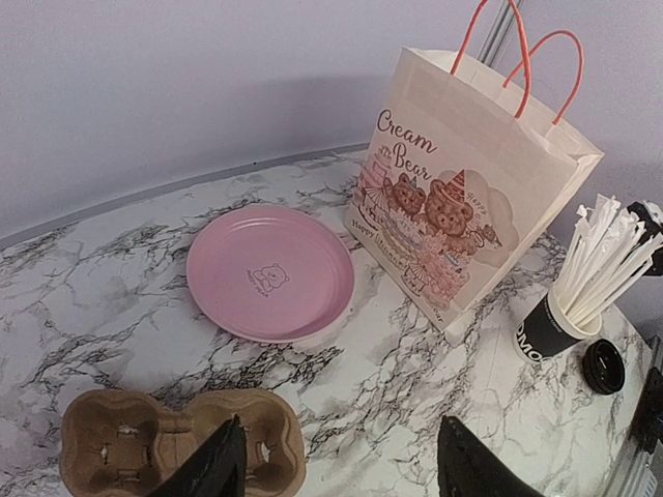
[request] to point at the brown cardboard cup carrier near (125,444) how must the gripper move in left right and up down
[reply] 19.9 cm to the left, 17.8 cm down
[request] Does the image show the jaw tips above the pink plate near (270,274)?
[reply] no
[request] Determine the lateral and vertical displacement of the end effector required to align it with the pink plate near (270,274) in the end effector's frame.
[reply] 8.3 cm to the left, 10.7 cm down
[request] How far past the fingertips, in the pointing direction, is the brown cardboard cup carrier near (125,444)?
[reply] 9.3 cm
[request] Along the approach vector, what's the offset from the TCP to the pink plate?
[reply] 30.6 cm
